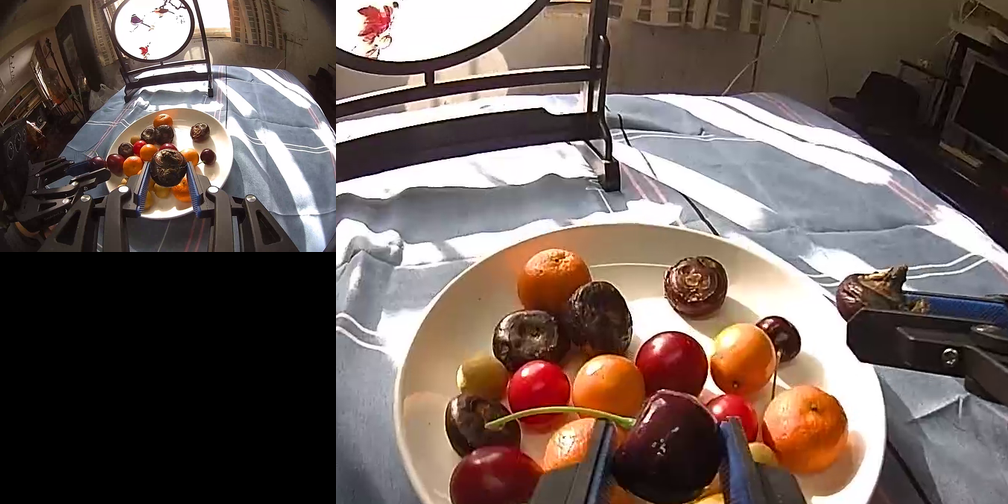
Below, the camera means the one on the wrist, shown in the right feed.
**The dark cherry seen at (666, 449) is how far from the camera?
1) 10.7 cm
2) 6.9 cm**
1) 10.7 cm

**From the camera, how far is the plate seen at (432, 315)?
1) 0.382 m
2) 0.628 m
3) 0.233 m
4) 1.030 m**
3) 0.233 m

